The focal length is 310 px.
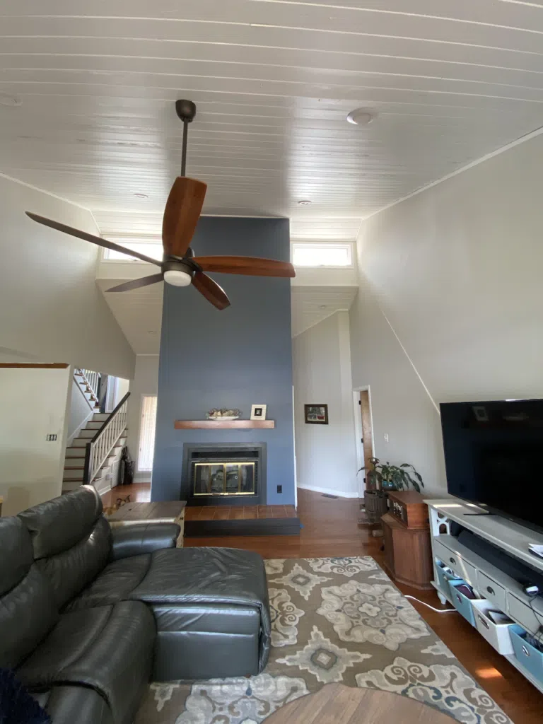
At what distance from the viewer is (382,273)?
4.39 meters

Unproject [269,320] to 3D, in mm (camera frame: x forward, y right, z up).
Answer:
(4844, -28, 649)

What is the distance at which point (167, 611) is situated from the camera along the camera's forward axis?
1.70m

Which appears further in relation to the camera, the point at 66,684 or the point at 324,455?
the point at 324,455

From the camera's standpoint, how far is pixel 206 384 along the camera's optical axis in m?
4.64

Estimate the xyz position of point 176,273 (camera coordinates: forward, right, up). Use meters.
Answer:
(2.35, -0.72, 0.67)

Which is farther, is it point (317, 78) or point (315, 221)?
point (315, 221)

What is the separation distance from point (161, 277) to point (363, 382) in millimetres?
3775

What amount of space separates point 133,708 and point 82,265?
5014 millimetres

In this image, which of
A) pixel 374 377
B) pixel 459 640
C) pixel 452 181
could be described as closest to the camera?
pixel 459 640

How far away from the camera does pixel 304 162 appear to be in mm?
3277

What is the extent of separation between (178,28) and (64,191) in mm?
2924

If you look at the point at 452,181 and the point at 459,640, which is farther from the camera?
the point at 452,181

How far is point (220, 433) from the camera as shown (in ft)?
14.7

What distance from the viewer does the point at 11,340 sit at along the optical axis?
3572mm

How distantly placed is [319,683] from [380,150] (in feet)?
13.5

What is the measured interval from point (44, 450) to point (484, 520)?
17.7ft

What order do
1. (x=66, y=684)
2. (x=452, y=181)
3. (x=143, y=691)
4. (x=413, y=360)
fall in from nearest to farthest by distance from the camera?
(x=66, y=684) < (x=143, y=691) < (x=452, y=181) < (x=413, y=360)

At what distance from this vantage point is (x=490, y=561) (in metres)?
2.01

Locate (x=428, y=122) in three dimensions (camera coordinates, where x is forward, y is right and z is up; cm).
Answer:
(256, 130, 199)

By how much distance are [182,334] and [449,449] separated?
12.4 ft

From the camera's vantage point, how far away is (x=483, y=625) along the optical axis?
187cm

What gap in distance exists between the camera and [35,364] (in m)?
4.76
